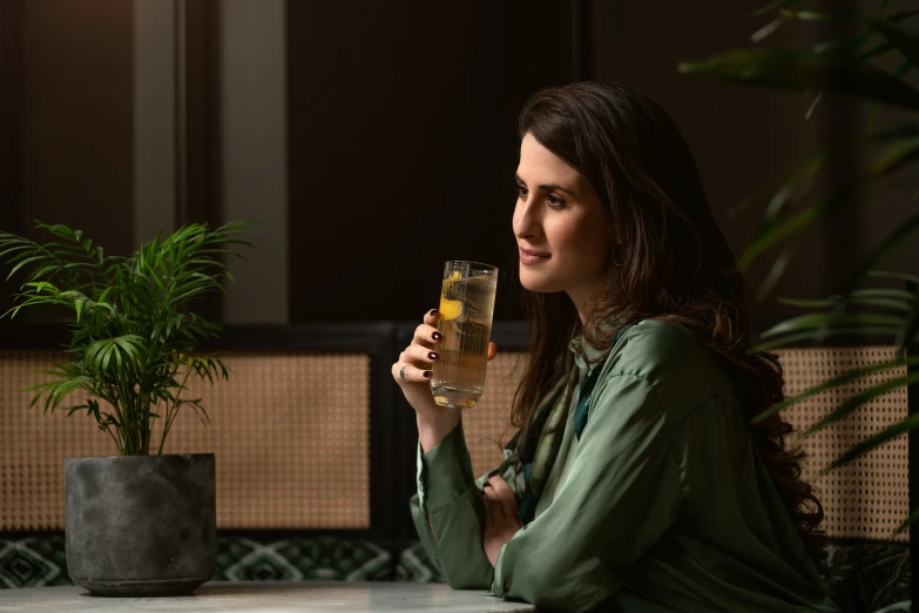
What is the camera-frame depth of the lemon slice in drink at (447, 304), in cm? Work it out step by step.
Edges: (453, 271), (453, 319)
Real size across the view ≈ 4.9 cm
Size in pixels = 319 - 271 = 48 px
Focal length ≈ 2140 px
Depth = focal length · real size / size in pixels = 2140 · 4.9 / 48 = 218.5 cm
